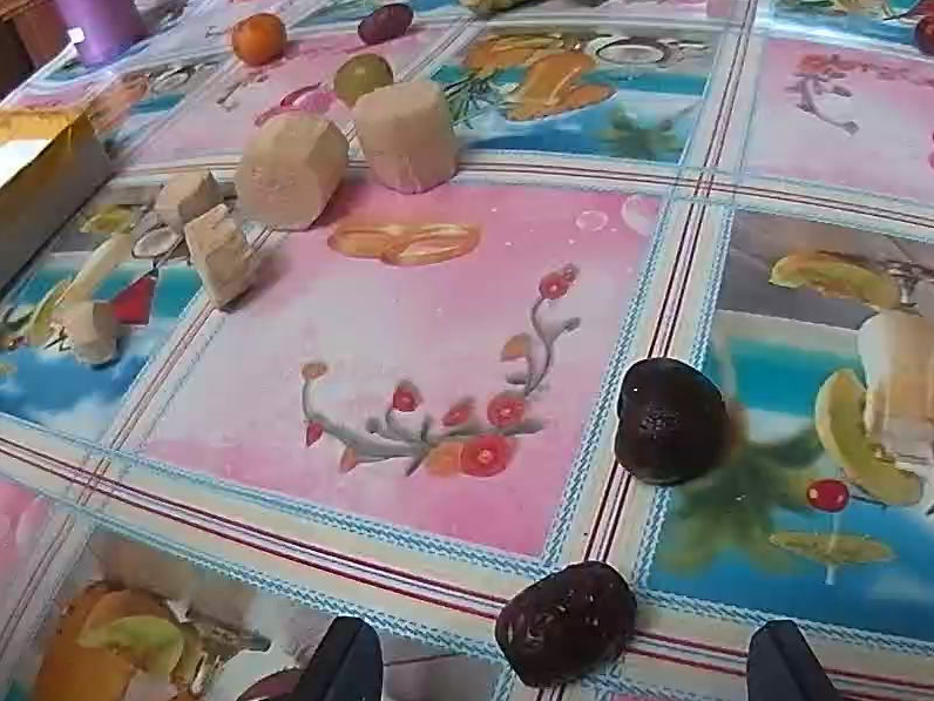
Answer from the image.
Does a 1 centimetre opening suffice to grasp the wrinkled date at (564, 621) across its width?
=> No
Find the depth of the wrinkled date at (564, 621). [cm] Say it as you would aloud.
=> Twelve centimetres
